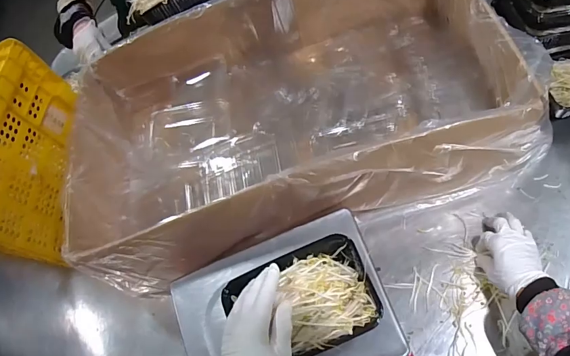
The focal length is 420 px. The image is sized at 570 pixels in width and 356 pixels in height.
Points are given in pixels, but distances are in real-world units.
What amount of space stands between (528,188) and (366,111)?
309 millimetres

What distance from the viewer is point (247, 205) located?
53.3 cm

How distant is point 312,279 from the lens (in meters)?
0.475

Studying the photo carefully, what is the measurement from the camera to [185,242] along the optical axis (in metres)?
0.578

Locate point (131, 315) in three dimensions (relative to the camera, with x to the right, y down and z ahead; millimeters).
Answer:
(-311, 248, 741)

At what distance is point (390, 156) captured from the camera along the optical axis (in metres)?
0.507

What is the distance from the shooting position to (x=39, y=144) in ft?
2.315

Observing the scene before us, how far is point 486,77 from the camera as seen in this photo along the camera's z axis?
2.099 feet

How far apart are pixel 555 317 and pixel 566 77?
0.470 meters

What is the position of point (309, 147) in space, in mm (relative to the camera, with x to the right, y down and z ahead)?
(40, -51, 694)

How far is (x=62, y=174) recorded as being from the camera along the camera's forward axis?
2.470 ft

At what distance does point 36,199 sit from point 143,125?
0.295 meters

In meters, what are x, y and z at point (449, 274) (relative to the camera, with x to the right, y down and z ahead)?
(0.247, 0.146, 0.584)

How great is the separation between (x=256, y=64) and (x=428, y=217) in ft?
1.625

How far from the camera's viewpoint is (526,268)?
47.3cm

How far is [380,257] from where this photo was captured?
64.1 centimetres
